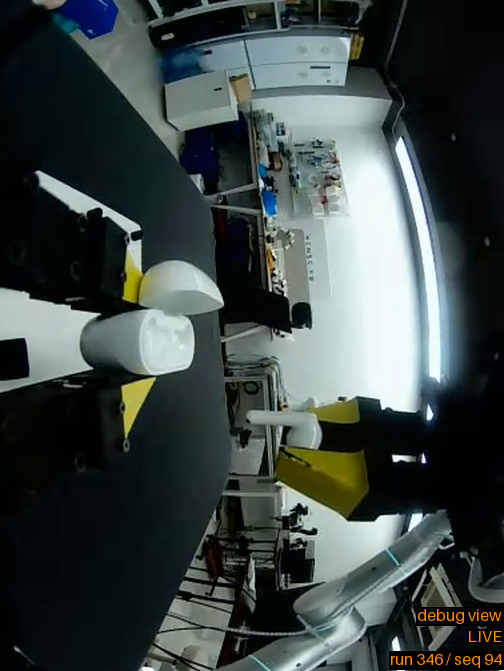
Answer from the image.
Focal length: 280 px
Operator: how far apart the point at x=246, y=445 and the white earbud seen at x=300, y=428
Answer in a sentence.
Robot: It's about 3.18 m.
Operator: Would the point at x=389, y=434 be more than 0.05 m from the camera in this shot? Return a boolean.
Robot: true
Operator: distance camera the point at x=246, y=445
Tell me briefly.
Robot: 3.05 m.
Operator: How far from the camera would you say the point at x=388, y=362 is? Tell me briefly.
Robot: 2.94 m or so.
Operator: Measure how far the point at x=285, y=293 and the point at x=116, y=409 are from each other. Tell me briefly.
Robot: About 2.99 m apart.
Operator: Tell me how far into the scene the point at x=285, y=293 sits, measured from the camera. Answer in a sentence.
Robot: I'd say 3.00 m.
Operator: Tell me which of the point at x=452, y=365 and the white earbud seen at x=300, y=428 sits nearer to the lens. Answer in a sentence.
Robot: The white earbud seen at x=300, y=428 is the nearer one.
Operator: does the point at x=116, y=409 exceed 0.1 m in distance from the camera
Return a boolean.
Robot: false
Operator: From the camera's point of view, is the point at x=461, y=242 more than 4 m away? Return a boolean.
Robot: false
